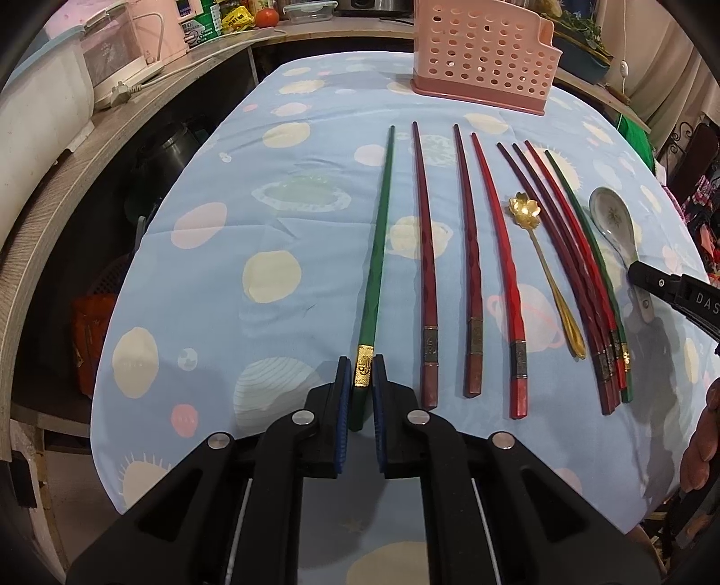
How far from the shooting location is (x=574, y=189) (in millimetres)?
186

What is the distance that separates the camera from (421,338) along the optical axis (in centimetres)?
13.3

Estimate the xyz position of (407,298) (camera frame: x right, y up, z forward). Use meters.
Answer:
(0.024, -0.003, 0.143)

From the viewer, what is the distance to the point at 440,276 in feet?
0.488

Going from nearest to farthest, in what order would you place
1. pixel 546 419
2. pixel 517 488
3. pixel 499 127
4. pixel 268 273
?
pixel 517 488 → pixel 546 419 → pixel 268 273 → pixel 499 127

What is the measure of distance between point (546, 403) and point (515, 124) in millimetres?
286

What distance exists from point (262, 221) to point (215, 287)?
0.054 metres

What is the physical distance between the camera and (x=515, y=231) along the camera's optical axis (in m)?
0.163

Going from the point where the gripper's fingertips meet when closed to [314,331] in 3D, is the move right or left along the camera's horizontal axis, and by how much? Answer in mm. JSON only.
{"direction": "left", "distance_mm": 23}

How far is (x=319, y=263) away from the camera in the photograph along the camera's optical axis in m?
0.155

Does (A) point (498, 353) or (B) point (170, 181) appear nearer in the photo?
(A) point (498, 353)

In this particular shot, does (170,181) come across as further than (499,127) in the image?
Yes

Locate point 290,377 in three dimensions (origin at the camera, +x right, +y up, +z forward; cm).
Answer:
(-3.4, -4.1, 12.6)

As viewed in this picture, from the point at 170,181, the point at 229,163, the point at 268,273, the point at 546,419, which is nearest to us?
the point at 546,419

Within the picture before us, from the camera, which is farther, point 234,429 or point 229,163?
point 229,163

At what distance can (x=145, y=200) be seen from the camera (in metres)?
0.396

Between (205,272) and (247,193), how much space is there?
70 mm

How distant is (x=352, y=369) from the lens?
12.7cm

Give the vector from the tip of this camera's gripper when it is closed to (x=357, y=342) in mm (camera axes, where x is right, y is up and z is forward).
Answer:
(-1, 10, 3)

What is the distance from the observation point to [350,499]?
3.88 inches

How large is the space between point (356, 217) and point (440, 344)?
0.302 ft

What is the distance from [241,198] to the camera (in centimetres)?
18.3

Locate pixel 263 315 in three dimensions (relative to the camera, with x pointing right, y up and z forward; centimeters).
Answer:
(-5.2, -1.3, 14.1)

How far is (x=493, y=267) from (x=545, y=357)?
0.061 m

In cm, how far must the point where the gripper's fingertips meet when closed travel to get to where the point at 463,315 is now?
5.9

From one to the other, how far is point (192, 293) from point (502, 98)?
0.382 meters

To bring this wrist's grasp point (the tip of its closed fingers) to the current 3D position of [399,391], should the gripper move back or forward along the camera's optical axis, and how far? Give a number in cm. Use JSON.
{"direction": "back", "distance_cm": 3.9}
